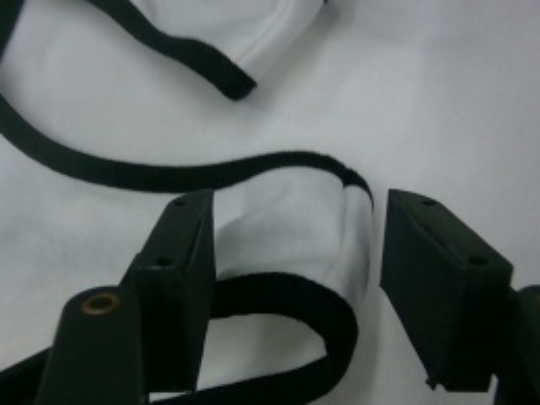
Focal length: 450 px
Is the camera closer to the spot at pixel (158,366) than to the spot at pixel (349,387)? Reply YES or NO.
YES
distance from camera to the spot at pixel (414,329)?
Around 3.3 in
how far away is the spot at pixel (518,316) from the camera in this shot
Around 2.6 in
